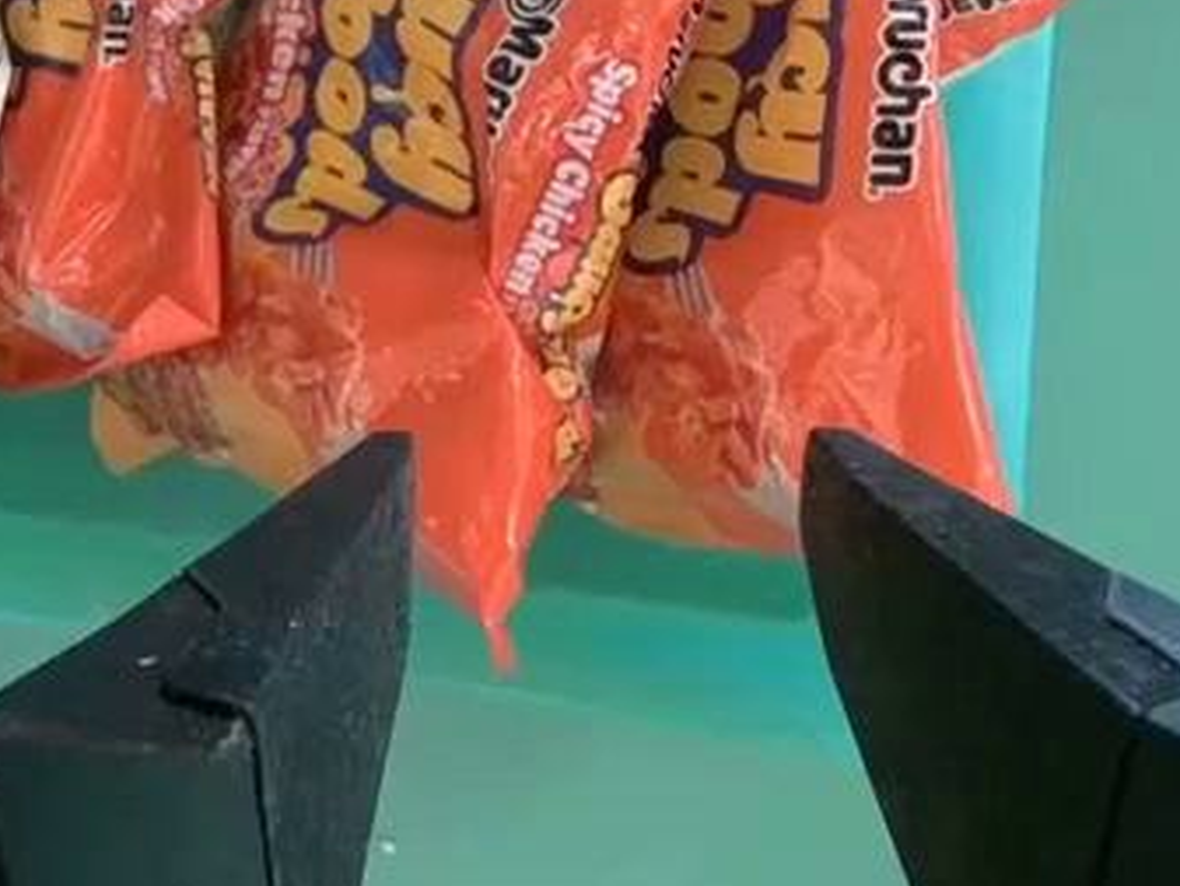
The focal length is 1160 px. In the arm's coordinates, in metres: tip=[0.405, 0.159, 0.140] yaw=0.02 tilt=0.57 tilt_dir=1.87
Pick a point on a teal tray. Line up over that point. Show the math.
Teal tray: at (1010, 201)
Where the gripper would land: (684, 515)
Error right in the image ≈ 0.052 m
Error up in the image ≈ 0.049 m
Image right, in the arm's axes = (cos(yaw), sin(yaw)) = (cos(0.02), sin(0.02)) = (1.000, 0.020)
Image up, in the arm's axes = (-sin(yaw), cos(yaw)) = (-0.020, 1.000)
Move = error right · image right + error up · image up = 0.052 · (1.000, 0.020) + 0.049 · (-0.020, 1.000) = (0.051, 0.050) m
Target = tip + move = (0.405, 0.159) + (0.051, 0.050) = (0.456, 0.209) m
Length of the move = √(0.051² + 0.050²) = 0.071 m
Lined up before moving (within 0.02 m)? 0.071 ≥ 0.02, so no
